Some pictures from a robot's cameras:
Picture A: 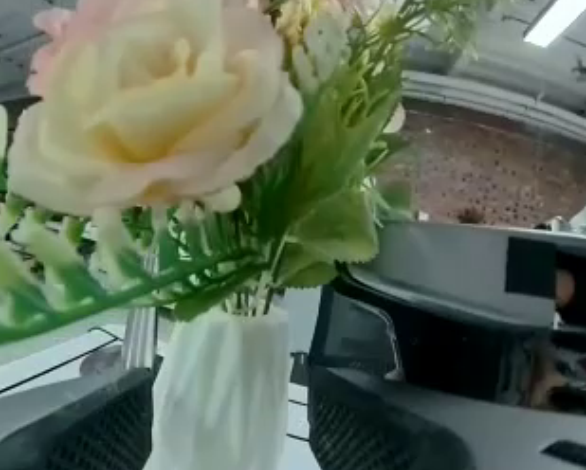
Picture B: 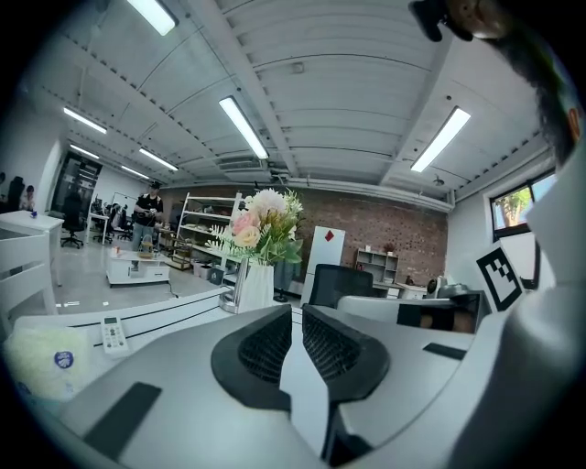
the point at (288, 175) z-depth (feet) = 9.4
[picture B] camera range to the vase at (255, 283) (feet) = 0.8
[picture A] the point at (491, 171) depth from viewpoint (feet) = 8.5
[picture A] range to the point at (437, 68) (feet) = 8.4
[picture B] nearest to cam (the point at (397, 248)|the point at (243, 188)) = point at (397, 248)
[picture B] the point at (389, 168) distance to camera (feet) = 6.5
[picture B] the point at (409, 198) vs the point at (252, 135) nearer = point at (252, 135)
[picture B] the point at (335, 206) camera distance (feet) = 9.5
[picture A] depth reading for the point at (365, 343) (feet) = 2.9
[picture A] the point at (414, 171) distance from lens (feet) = 8.7
